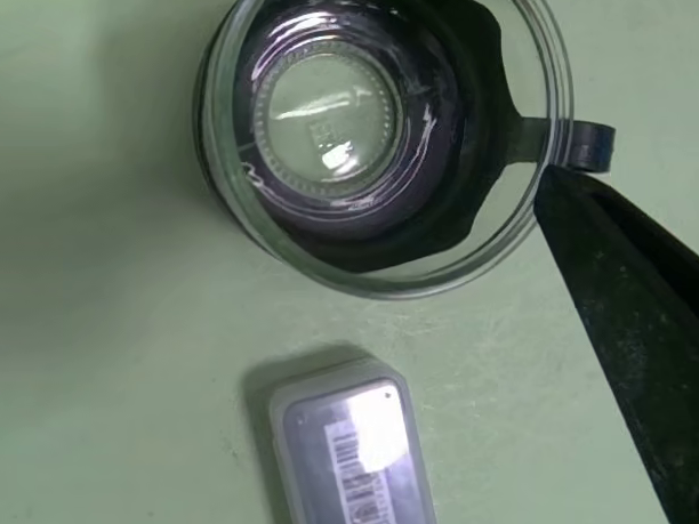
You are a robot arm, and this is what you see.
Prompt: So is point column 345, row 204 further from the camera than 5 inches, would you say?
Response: yes

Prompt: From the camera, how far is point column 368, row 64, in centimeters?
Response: ~19.7 centimeters

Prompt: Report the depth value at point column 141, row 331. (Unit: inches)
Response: ~7.5 inches

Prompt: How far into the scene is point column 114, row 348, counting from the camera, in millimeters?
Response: ~188 millimeters

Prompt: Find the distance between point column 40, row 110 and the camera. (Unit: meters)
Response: ~0.176 meters

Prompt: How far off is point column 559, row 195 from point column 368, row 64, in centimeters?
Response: ~8.9 centimeters

